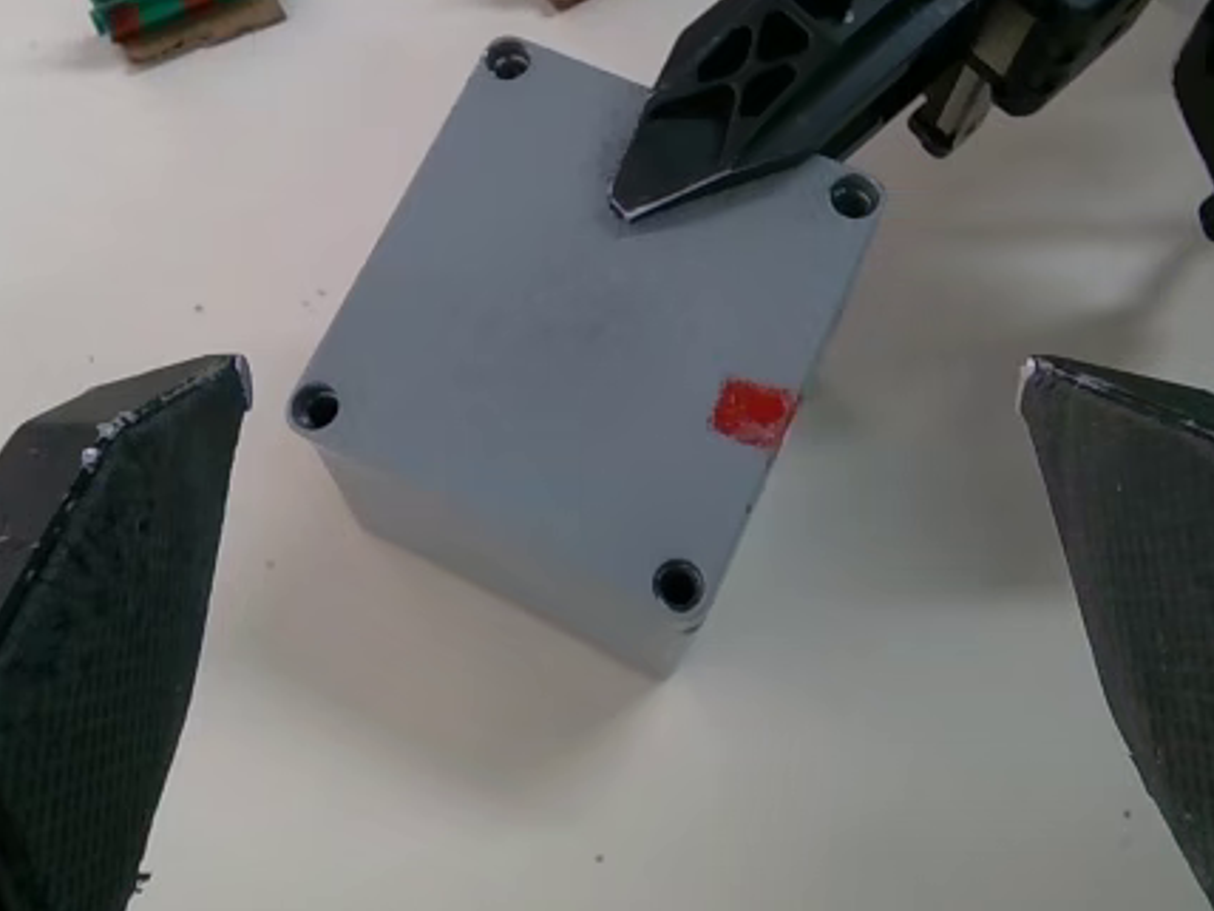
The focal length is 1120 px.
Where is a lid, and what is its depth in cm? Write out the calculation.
Location: (597, 353)
Opposite edges: (380, 237), (783, 439)
Size in pixels = √((783 - 380)² + (439 - 237)²) = 451 px
True size ≈ 7.2 cm
Depth = focal length · true size / size in pixels = 1120 · 7.2 / 451 = 17.9 cm
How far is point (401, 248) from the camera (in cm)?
18.4
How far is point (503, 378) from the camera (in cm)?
17.4
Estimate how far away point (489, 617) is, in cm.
21.5
